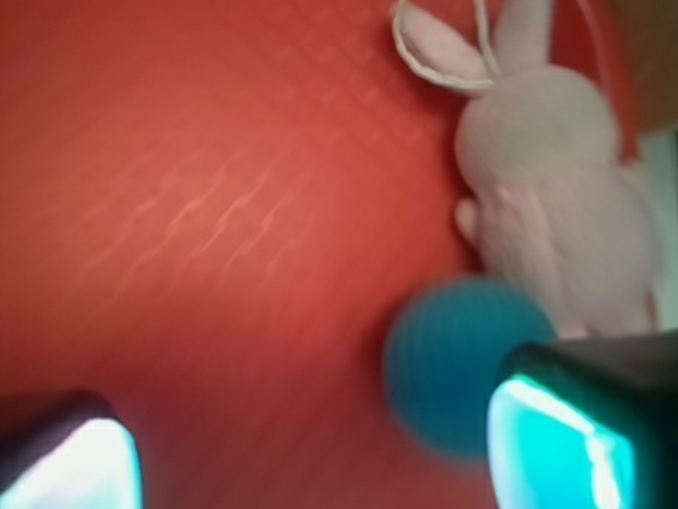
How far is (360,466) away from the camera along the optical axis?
0.127 m

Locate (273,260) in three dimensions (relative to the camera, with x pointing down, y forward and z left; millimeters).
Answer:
(2, 123, 17)

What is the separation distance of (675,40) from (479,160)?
2.38 inches

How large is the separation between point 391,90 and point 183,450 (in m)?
0.107

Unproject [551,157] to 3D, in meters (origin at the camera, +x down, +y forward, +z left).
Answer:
(-0.022, 0.110, -0.048)

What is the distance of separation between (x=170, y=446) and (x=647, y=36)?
0.532 feet

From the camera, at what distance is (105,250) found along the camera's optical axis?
4.42 inches

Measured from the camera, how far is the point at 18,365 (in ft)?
0.348

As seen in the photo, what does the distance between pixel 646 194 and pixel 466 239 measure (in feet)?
0.147

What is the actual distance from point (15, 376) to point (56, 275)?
2.5 cm

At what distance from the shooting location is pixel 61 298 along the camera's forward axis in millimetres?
109

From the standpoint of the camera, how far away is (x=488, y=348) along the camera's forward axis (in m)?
0.098

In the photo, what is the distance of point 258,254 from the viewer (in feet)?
0.399

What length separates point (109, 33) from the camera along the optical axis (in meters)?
0.114

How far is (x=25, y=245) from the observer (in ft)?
0.353

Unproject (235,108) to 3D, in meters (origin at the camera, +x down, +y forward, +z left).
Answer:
(-0.037, 0.122, 0.026)

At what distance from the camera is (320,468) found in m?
0.124

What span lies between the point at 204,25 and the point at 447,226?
3.27 inches
